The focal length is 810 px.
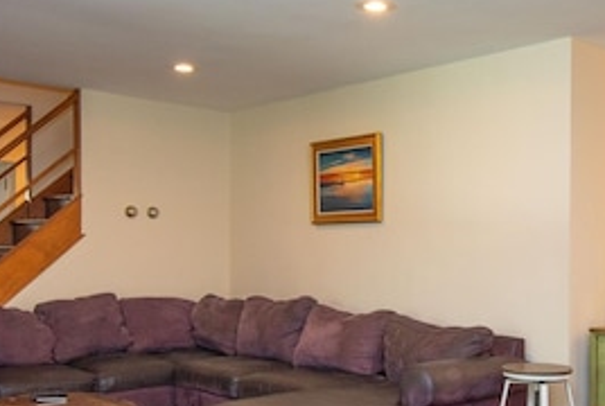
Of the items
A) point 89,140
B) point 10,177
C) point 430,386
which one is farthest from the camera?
point 10,177

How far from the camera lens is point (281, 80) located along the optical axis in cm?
590

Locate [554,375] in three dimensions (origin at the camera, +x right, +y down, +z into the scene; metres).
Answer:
(1.25, 0.86, 3.84)

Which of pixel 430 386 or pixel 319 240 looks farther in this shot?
pixel 319 240

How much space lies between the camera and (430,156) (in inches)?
208

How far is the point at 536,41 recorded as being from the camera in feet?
15.0

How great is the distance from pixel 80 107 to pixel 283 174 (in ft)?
5.19

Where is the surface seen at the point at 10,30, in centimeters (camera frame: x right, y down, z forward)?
(-156, -92, 489)

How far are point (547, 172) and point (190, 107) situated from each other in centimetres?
354

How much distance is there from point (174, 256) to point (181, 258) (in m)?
0.07

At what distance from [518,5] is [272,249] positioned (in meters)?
3.42

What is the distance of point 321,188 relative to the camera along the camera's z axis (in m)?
6.21

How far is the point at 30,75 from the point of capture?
6129 millimetres

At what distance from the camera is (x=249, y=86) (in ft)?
20.3

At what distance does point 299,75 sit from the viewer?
18.8ft

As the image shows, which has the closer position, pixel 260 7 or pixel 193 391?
pixel 260 7

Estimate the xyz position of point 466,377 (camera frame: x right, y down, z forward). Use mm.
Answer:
(837, 898, 4015)

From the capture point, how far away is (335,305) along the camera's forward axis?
606cm

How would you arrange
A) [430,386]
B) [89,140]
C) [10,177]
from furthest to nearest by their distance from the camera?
[10,177] → [89,140] → [430,386]

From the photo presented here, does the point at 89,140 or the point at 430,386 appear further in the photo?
the point at 89,140

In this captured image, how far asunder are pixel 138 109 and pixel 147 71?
1.10 metres

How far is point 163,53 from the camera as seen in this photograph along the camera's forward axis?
5.27 meters

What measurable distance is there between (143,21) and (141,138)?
2.41 metres
